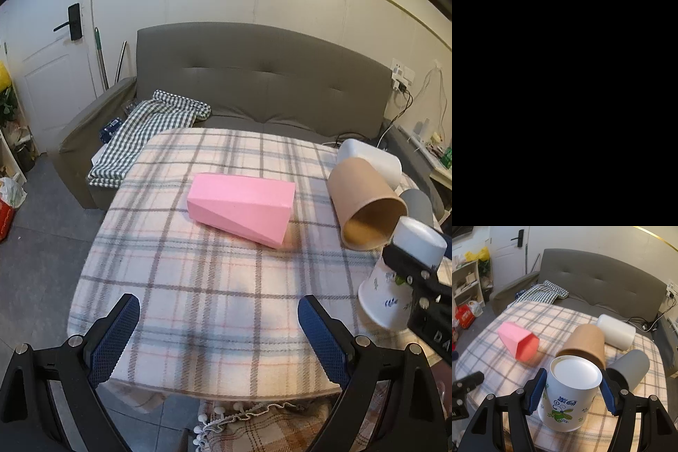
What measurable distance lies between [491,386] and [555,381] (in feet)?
0.580

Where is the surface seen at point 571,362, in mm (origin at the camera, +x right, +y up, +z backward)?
(7, -24, -105)

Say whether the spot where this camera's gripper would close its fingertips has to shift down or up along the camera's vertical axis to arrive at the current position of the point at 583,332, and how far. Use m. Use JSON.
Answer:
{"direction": "up", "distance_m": 0.053}

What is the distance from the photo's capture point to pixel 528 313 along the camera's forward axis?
341mm

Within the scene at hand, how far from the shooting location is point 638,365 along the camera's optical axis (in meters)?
0.159

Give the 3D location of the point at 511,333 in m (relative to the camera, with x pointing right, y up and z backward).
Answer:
(-0.107, 0.011, -0.196)

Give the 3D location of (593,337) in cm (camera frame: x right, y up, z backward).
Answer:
(5.0, 0.2, -18.0)

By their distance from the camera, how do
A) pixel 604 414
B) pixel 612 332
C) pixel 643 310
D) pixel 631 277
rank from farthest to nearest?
pixel 643 310 → pixel 631 277 → pixel 612 332 → pixel 604 414

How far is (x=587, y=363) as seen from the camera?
0.107m

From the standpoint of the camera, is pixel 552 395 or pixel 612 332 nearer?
pixel 552 395

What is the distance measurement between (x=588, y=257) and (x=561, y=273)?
273mm

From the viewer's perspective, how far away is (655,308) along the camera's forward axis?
0.628 m

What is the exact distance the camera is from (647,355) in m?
0.263

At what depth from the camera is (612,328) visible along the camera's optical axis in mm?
236

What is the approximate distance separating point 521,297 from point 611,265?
727mm

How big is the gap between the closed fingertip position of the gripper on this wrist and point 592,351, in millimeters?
44

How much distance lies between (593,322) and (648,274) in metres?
0.725

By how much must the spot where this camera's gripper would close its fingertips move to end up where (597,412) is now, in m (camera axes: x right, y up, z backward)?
(0.048, -0.093, -0.028)

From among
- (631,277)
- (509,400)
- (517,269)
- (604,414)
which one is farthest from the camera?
(517,269)

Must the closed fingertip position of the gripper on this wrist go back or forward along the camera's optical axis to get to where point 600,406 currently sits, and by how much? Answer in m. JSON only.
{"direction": "forward", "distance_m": 0.036}

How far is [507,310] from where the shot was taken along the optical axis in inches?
13.67

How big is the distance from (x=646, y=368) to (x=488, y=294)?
2136mm

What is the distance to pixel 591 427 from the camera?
0.136 meters

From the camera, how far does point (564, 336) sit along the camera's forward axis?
0.927 feet

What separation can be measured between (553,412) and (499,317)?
0.347 m

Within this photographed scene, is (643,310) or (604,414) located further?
(643,310)

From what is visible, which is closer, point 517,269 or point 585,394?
point 585,394
